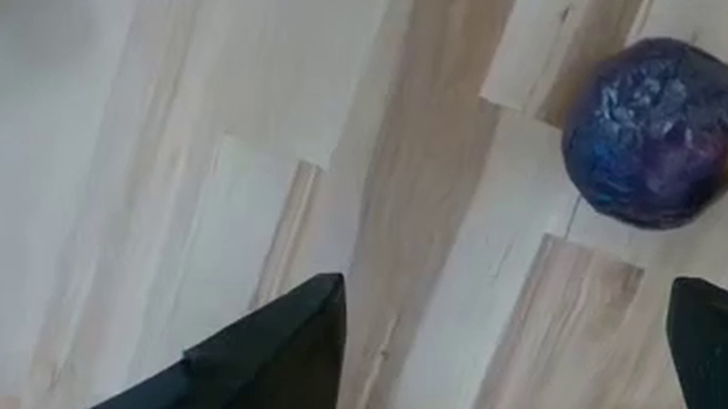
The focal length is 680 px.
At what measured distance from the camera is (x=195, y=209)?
0.906 ft

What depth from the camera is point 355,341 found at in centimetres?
27.8

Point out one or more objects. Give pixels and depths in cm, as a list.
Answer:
- plum [662,132]: 19.7 cm

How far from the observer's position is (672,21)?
0.236 m

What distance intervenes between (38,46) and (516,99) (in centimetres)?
18.1

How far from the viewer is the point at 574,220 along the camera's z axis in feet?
0.840

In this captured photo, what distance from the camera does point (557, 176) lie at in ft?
0.832

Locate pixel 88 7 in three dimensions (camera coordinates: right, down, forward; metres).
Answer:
(-0.101, -0.074, 0.266)

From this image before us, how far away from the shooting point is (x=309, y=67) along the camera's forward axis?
259mm

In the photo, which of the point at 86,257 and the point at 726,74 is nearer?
the point at 726,74

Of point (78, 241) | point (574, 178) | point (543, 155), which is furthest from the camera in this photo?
point (78, 241)

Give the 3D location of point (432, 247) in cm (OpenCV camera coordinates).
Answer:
(2.8, 1.7, 26.6)

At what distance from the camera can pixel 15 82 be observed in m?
0.276

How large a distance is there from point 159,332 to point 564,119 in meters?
0.183

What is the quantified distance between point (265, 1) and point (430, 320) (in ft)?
0.453

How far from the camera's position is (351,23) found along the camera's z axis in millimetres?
253

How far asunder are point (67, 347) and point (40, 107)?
0.320 ft

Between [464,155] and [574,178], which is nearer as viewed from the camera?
[574,178]
